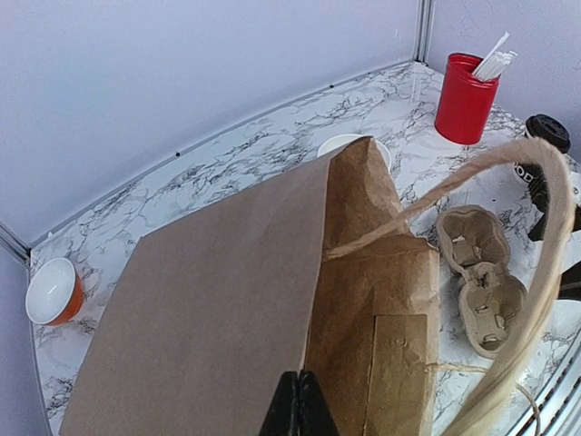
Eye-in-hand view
* **the spot at pixel 220,92 depth from viewpoint:** 0.584 meters
* **distance from the spot at pixel 88,121 to the spot at pixel 537,77:** 0.987 meters
* **the spot at pixel 220,92 to the spot at pixel 441,293 straight line:** 0.550 meters
* **the spot at pixel 537,77 z-depth:** 0.524 meters
* **sensor-to-spot at pixel 441,293 distance:** 0.366 meters
* **the spot at pixel 365,374 distance from lens:** 0.200 meters
